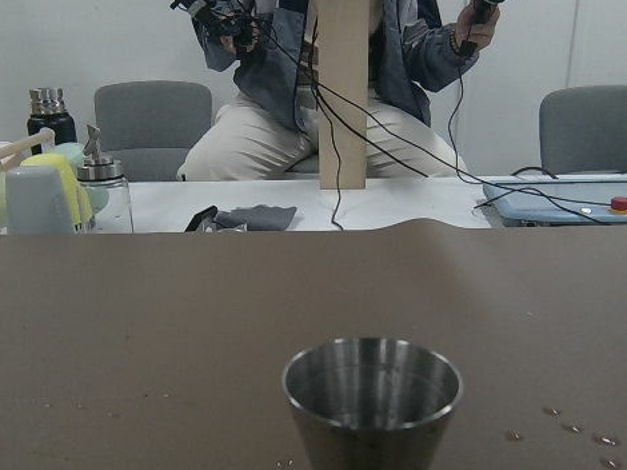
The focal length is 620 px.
camera-to-surface at (x=266, y=131) distance: 152 centimeters
the surface at (x=348, y=164) z distance from camera: 124 centimeters
the surface at (x=47, y=22) range from camera: 235 centimeters
dist the surface at (x=266, y=131) to the surface at (x=222, y=389): 120 centimeters
depth to the surface at (x=156, y=42): 238 centimeters
the surface at (x=34, y=254) to the surface at (x=47, y=22) dist: 206 centimeters
the surface at (x=8, y=80) observed depth: 241 centimeters
camera proximity the surface at (x=222, y=389) vs the surface at (x=34, y=254): The surface at (x=222, y=389)
